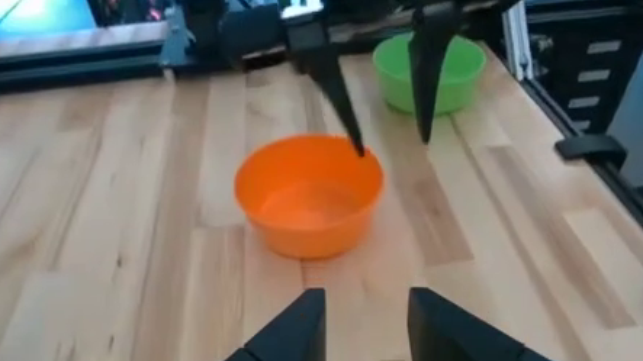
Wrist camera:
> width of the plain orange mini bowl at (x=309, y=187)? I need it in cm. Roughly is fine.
Around 11 cm, I'd say.
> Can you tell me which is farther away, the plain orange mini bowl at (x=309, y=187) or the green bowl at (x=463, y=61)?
I think the green bowl.
